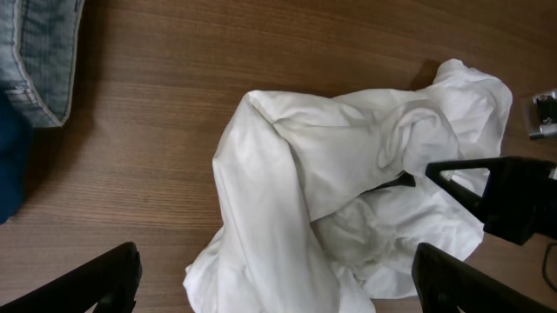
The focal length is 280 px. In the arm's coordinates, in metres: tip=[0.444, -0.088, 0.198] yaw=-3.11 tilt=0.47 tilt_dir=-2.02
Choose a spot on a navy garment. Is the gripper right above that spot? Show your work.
Navy garment: at (16, 130)
Where the gripper would land: (236, 186)
Gap right in the image ~ -0.157 m
Gap up in the image ~ 0.046 m
Image right, in the arm's axes = (cos(yaw), sin(yaw)) = (cos(-3.11), sin(-3.11)) = (-1.000, -0.032)
Image up, in the arm's axes = (-sin(yaw), cos(yaw)) = (0.032, -1.000)
Move = gap right * image right + gap up * image up = -0.157 * (-1.000, -0.032) + 0.046 * (0.032, -1.000) = (0.158, -0.041) m
New position = tip + move = (0.444, -0.088) + (0.158, -0.041) = (0.602, -0.129) m
Distance to move = sqrt(0.158**2 + (-0.041)**2) = 0.163 m
Lined up (within 0.02 m)? 0.163 >= 0.02, so no
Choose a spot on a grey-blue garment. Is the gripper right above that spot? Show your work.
Grey-blue garment: at (39, 22)
Where the gripper would land: (236, 186)
Gap right in the image ~ -0.158 m
Gap up in the image ~ 0.135 m
Image right, in the arm's axes = (cos(yaw), sin(yaw)) = (cos(-3.11), sin(-3.11)) = (-1.000, -0.032)
Image up, in the arm's axes = (-sin(yaw), cos(yaw)) = (0.032, -1.000)
Move = gap right * image right + gap up * image up = -0.158 * (-1.000, -0.032) + 0.135 * (0.032, -1.000) = (0.162, -0.130) m
New position = tip + move = (0.444, -0.088) + (0.162, -0.130) = (0.606, -0.218) m
Distance to move = sqrt(0.162**2 + (-0.130)**2) = 0.208 m
Lined up (within 0.02 m)? 0.208 >= 0.02, so no
